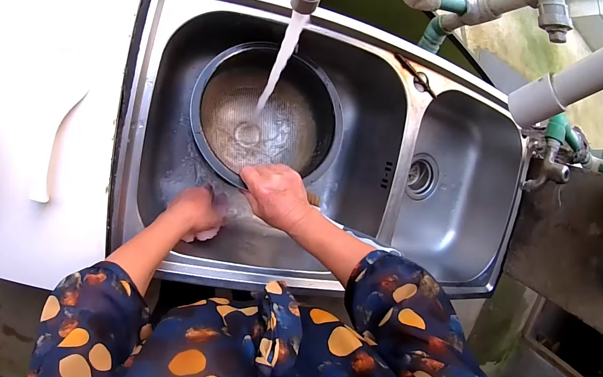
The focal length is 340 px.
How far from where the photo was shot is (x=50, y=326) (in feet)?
0.745

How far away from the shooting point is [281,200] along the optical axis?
0.431 meters

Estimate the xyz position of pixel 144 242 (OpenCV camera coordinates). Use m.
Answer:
(-0.187, 0.066, 0.366)

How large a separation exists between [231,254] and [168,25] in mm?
398

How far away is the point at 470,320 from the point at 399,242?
133.9 cm

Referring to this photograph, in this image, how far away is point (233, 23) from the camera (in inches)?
27.22

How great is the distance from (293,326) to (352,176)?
16.61 inches

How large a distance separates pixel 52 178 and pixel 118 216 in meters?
0.107

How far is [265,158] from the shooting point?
61.9cm

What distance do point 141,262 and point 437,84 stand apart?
0.527 metres

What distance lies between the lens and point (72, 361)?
17.7 cm

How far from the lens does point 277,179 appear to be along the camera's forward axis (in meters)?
0.432

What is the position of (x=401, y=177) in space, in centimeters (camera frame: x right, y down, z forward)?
(16.7, -1.8, 54.1)

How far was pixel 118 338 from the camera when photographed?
25.8 cm

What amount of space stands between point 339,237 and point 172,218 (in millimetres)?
217

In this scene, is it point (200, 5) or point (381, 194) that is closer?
point (200, 5)

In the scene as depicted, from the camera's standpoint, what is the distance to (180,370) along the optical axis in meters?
0.212

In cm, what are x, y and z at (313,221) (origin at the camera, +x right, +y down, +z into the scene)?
(1.5, 4.2, 43.1)

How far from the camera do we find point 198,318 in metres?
0.283
